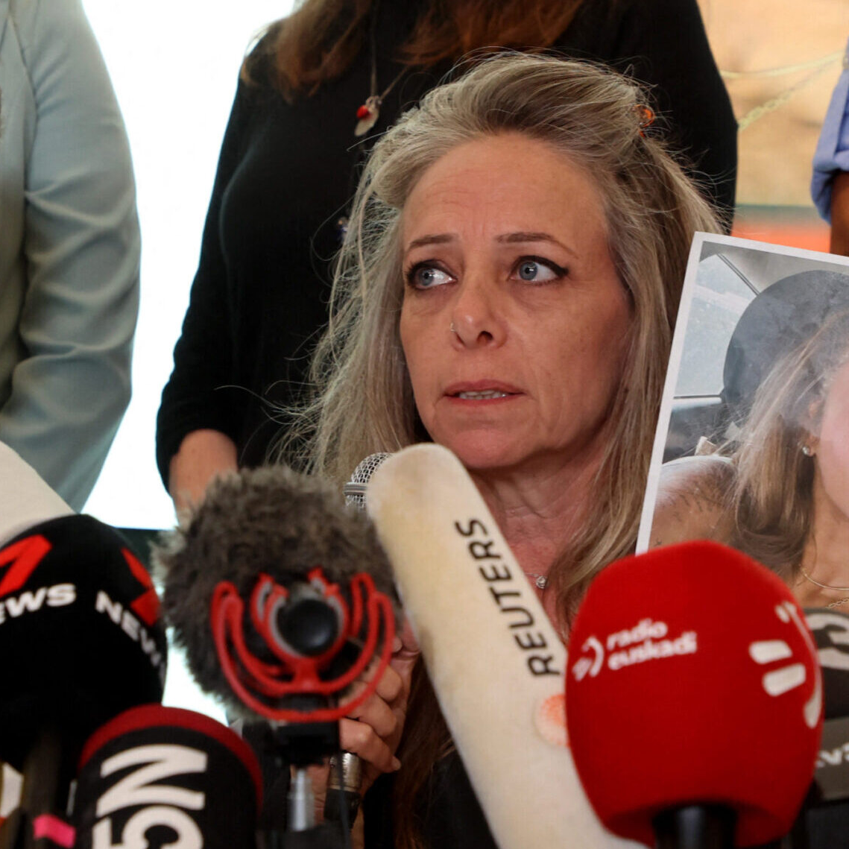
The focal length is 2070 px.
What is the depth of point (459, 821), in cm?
130.3
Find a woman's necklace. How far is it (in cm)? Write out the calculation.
Location: (374, 95)
Opposite edges: (366, 133), (377, 12)
Span in pixels = sqrt((377 - 366)**2 + (133 - 12)**2) = 121 px
True span ~ 9.9 cm
Depth = focal length * true span / span in pixels = 2070 * 9.9 / 121 = 169.4 cm
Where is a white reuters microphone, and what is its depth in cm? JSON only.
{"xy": [495, 681], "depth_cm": 81.5}
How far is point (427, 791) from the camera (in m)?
1.32
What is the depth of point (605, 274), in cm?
145.8
